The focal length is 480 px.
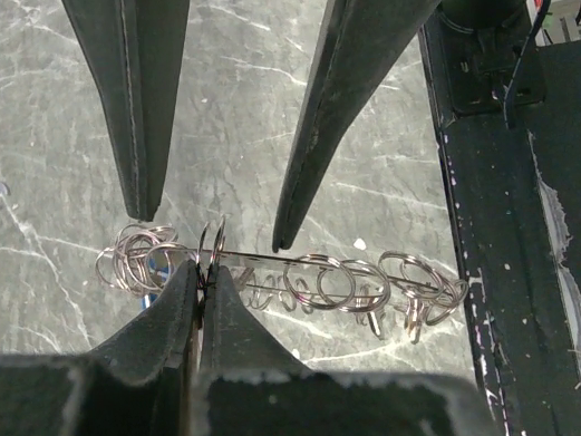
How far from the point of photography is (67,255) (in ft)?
1.579

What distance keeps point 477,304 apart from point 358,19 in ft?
1.128

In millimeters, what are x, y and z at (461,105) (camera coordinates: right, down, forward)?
(141, -94, 423)

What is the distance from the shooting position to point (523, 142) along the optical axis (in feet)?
1.340

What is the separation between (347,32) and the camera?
87 mm

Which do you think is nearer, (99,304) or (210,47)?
(99,304)

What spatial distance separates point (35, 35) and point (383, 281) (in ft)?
1.722

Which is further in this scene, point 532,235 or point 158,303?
point 532,235

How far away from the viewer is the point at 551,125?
1.335 feet

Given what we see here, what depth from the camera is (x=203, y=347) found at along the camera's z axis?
0.274 feet

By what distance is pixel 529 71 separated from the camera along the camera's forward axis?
415 millimetres

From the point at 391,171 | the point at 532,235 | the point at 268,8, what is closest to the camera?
the point at 532,235

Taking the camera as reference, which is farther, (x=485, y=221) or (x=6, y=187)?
(x=6, y=187)

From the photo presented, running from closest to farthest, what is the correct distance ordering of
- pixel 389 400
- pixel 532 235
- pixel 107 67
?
pixel 389 400 < pixel 107 67 < pixel 532 235

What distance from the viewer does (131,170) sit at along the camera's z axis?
110mm

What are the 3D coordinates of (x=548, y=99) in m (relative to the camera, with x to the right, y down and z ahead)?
(0.204, -0.095, 0.412)

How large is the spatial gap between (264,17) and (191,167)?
0.178 meters

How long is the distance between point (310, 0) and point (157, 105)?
1.429 ft

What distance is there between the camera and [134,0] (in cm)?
8.5

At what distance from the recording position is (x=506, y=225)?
1.301 feet

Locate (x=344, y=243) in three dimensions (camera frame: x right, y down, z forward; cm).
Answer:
(4.4, 2.2, 42.2)

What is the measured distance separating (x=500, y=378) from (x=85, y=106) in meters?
0.485

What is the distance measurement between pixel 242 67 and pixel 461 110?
0.214 metres
